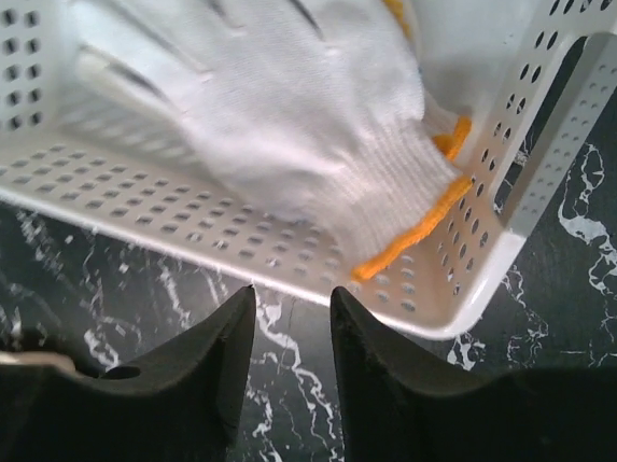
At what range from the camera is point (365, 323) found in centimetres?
10.3

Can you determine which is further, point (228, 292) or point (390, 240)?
point (228, 292)

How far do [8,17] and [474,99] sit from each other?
0.872 feet

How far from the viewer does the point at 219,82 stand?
0.223 m

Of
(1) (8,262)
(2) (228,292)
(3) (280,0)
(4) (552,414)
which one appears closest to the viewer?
(4) (552,414)

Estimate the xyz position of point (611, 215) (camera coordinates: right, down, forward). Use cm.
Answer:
(18.1, -0.9, 25.4)

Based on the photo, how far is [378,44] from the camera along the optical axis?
0.205 metres

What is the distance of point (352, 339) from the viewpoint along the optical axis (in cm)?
9.6

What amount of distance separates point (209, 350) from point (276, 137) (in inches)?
6.42

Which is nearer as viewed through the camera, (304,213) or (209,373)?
(209,373)

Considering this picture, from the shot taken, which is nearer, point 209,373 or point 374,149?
point 209,373

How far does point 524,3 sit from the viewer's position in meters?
0.216

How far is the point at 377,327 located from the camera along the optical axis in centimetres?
10.1

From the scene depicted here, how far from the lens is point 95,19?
8.24 inches

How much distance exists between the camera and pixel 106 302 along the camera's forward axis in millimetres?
350

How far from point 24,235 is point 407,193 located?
12.16 inches

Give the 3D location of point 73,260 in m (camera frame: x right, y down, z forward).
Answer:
(-0.191, 0.024, 0.338)

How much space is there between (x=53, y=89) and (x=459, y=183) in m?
0.258

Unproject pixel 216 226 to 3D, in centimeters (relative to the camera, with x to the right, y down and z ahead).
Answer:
(-5.1, -0.2, 23.6)

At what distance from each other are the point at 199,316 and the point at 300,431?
142 millimetres

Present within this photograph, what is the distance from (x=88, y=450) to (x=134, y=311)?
0.339 m

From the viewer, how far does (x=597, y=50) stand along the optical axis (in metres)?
0.154

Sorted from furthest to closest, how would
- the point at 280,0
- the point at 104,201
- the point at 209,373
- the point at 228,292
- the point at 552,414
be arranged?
the point at 228,292
the point at 104,201
the point at 280,0
the point at 209,373
the point at 552,414
